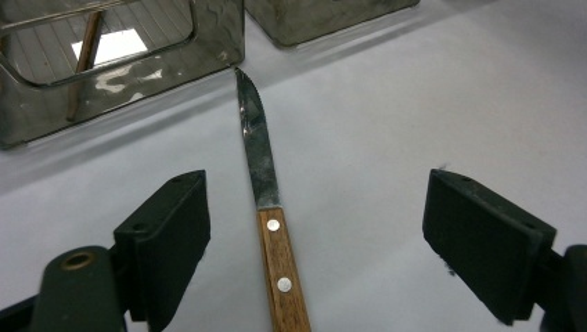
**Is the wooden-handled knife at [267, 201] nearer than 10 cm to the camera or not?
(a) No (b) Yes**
(a)

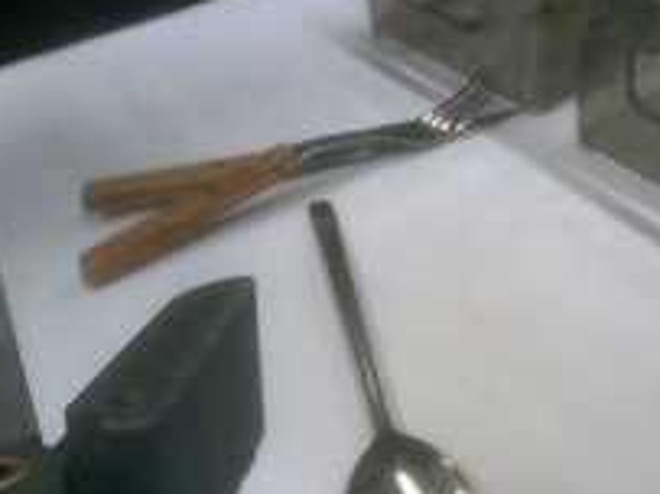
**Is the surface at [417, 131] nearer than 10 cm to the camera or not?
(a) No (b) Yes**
(a)

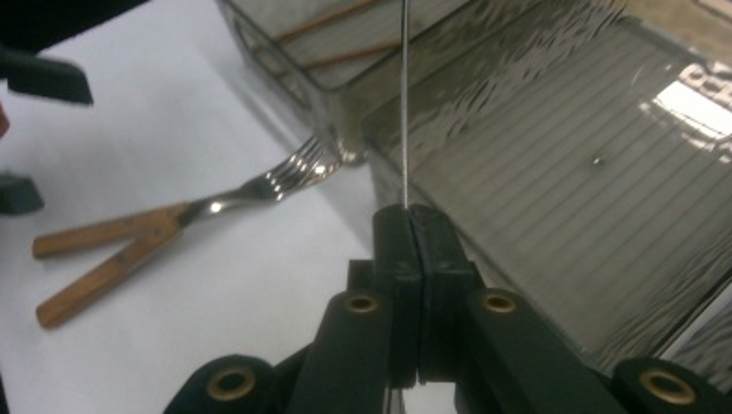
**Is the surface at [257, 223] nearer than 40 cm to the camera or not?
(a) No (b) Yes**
(b)

